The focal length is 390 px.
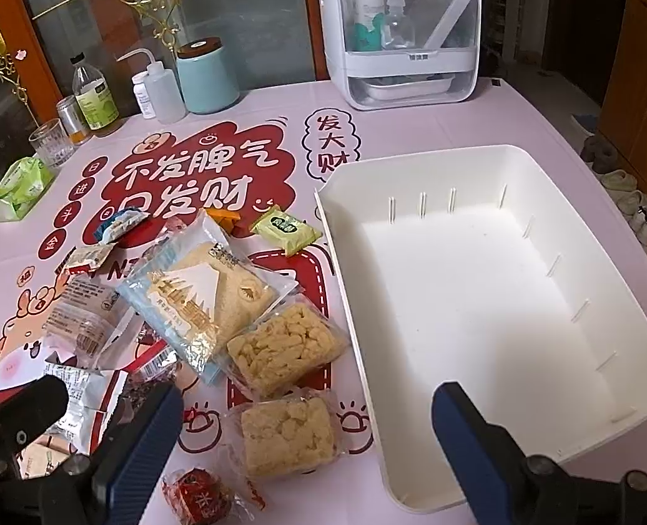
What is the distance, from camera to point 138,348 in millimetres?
352

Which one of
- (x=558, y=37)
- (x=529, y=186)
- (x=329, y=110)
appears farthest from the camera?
(x=558, y=37)

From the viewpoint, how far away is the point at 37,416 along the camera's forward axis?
10.2 cm

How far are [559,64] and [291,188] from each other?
3197 millimetres

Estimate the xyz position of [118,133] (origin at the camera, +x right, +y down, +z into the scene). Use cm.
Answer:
(-42.3, -27.8, 68.5)

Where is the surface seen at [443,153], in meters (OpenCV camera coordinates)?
(0.125, -0.113, 0.372)

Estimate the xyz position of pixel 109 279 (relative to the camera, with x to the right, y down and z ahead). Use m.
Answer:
(-0.263, 0.018, 0.418)

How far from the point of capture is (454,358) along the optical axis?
31.7cm

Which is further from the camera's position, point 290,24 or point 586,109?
point 586,109

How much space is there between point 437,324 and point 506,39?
3111mm

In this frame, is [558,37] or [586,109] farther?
[558,37]

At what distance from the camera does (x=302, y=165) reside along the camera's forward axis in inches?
20.51

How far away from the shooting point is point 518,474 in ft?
0.238

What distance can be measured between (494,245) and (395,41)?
0.368 meters

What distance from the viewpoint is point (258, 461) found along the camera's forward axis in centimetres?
24.9

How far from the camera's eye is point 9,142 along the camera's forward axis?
2.715ft

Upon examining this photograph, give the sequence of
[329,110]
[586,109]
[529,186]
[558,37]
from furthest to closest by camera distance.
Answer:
[558,37] > [586,109] > [329,110] > [529,186]

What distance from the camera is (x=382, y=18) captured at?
0.508 metres

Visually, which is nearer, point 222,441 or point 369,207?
point 222,441

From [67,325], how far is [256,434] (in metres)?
0.236

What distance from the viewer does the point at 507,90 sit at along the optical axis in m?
0.657

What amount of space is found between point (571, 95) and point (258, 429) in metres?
3.027
